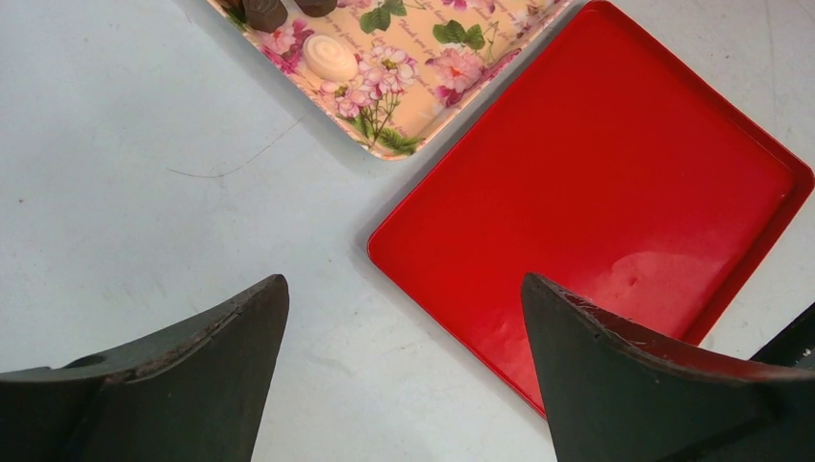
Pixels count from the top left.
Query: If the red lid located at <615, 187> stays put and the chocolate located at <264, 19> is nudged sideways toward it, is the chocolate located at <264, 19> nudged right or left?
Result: right
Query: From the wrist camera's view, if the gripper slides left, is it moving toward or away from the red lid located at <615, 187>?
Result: away from
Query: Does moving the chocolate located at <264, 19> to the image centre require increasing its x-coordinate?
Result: yes
